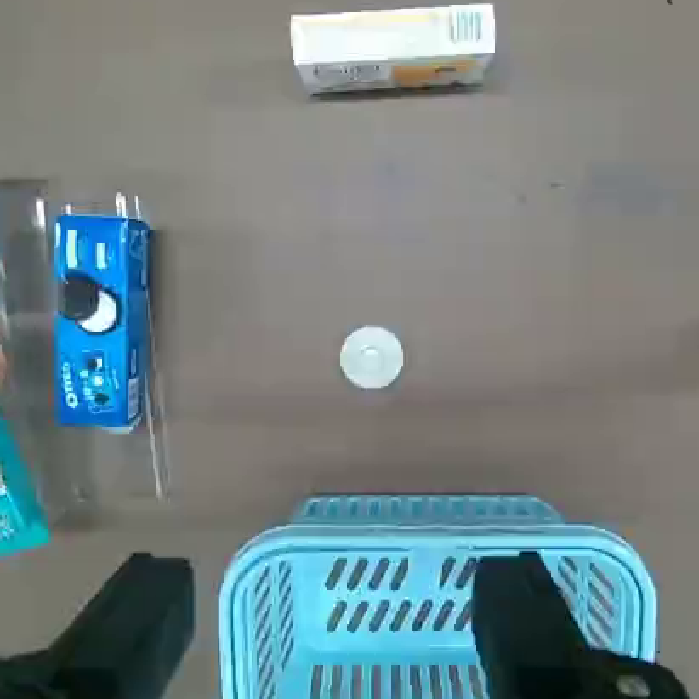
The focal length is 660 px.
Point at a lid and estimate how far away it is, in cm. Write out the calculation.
Pixel: (375, 358)
Edges: (371, 325), (371, 390)
Span in the image = 390 - 325 = 65 px
Actual span ~ 6.2 cm
Depth = focal length * actual span / span in the image = 660 * 6.2 / 65 = 63.0 cm
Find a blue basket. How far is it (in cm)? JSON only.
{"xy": [437, 633], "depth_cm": 66.8}
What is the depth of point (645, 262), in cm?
61.6
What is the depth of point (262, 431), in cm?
64.2
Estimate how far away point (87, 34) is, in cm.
59.0
